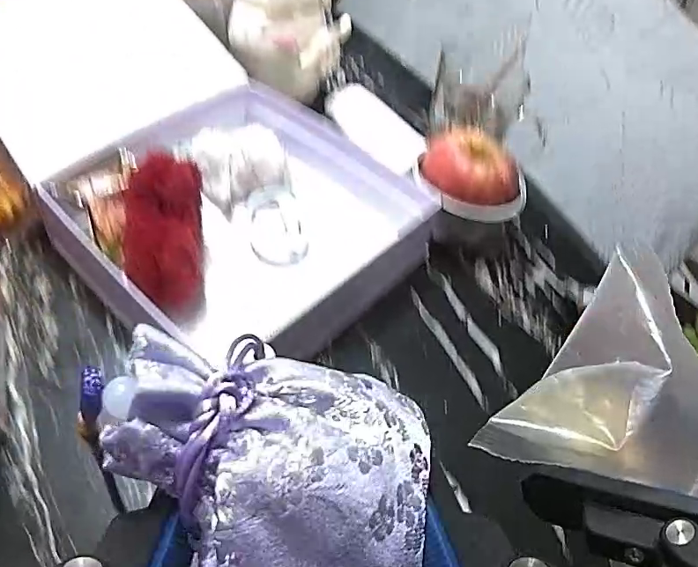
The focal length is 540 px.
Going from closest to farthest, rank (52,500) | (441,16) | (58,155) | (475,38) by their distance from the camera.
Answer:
(52,500) → (58,155) → (475,38) → (441,16)

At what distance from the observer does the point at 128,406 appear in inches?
3.25

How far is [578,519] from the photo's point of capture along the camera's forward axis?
121 millimetres

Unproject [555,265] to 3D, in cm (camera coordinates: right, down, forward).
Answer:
(18.9, -1.9, 47.1)

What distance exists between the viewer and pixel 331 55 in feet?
1.672

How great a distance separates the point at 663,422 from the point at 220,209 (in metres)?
0.385

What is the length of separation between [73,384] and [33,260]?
0.127 metres

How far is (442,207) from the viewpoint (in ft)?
1.357

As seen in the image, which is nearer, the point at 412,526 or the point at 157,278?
the point at 412,526

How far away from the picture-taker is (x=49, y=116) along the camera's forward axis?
1.239ft

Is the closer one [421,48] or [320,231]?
[320,231]

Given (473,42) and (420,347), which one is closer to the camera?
(420,347)

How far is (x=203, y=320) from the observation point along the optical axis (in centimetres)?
37.0

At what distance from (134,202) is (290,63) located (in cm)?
23.6

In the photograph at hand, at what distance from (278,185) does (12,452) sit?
0.297 metres

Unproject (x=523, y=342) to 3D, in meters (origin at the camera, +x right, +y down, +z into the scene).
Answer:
(0.136, 0.044, 0.406)

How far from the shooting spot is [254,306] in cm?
38.4

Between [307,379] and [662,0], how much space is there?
2.316ft

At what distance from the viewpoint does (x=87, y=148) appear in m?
0.385

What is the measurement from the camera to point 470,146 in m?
0.421

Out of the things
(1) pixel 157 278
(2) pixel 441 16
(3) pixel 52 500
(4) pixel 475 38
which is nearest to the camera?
(3) pixel 52 500

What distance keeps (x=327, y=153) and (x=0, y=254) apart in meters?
0.294

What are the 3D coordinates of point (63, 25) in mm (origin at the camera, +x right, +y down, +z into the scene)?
(-255, -245, 408)
